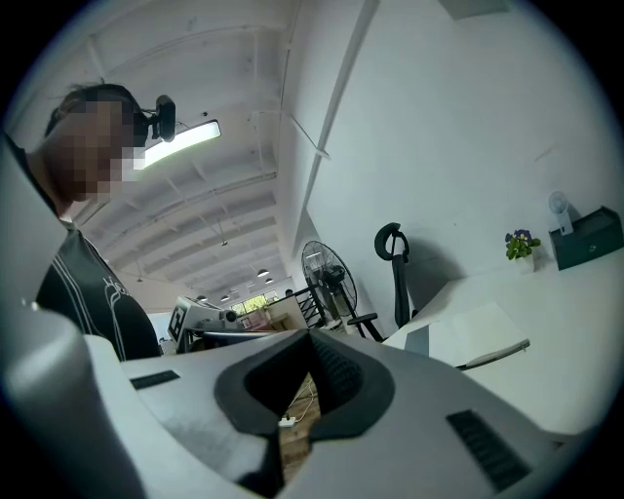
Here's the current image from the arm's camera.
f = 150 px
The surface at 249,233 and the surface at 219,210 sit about 114.4cm from each other.
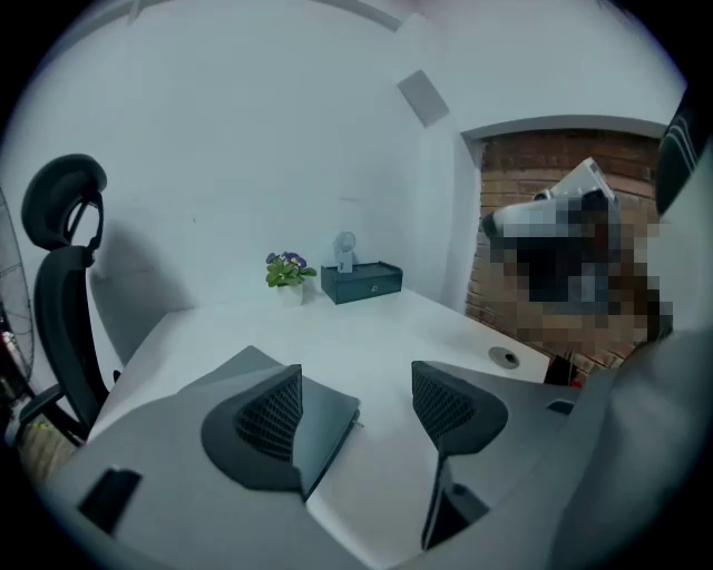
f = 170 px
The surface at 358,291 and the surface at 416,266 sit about 38.3cm from each other.
